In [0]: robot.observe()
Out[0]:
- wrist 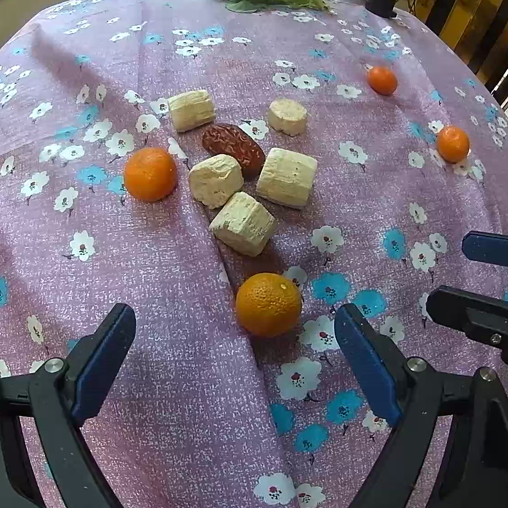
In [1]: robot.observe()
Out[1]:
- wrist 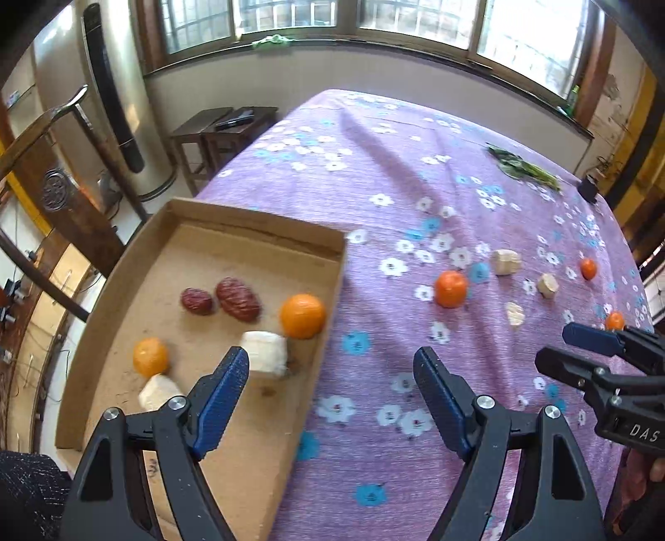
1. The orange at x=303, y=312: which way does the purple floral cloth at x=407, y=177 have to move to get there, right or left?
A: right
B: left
B
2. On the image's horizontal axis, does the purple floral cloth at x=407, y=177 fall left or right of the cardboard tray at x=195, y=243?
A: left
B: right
B
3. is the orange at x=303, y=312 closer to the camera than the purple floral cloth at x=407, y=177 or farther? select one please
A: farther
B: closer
B
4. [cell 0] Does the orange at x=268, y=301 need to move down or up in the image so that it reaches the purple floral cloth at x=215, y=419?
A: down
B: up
A
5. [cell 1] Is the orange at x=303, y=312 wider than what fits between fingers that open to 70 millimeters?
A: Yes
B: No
B
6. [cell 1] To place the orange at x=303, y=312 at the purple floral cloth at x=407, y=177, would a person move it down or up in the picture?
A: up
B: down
A
